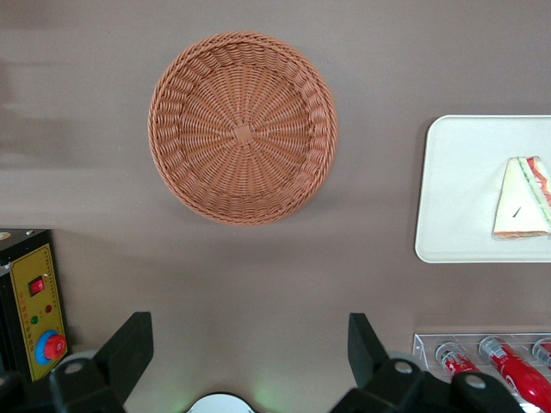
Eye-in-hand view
Which side of the image would the basket near (242, 122) move toward on its way to the tray near (469, 150), the left or the right?
right
Hey, quick question: would the basket near (242, 122) be narrow enough for the gripper if the fingers open to 600 millimeters? Return a boolean.
true
